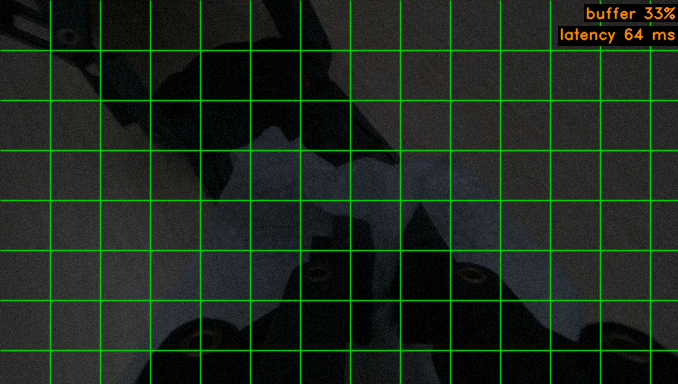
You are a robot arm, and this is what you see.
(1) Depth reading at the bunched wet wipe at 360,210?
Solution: 9.0 cm.
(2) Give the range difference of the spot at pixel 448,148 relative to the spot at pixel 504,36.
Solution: -5.8 cm.
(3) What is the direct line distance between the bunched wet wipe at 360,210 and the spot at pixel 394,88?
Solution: 12.9 cm.
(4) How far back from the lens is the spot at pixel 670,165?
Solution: 20.0 cm.
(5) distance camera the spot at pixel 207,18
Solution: 20.7 cm.
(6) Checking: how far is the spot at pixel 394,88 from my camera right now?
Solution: 20.0 cm.
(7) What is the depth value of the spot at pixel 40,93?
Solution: 16.5 cm.
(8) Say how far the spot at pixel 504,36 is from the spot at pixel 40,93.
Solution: 27.7 cm.
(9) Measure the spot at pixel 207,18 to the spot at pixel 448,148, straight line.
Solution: 16.1 cm.
